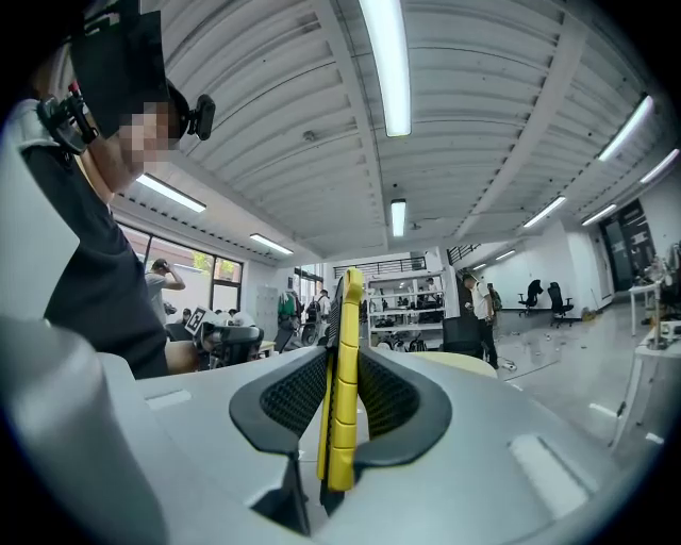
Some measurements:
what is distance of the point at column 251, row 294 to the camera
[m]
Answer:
About 4.31 meters.
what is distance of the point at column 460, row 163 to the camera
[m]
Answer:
About 1.59 meters.
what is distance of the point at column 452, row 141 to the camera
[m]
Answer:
About 1.29 meters.
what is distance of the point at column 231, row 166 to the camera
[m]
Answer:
About 1.52 meters.
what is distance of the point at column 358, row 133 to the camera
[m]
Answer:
About 1.32 meters.
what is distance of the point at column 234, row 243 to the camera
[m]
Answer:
About 3.74 meters.
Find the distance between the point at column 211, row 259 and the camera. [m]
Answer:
About 3.40 meters.
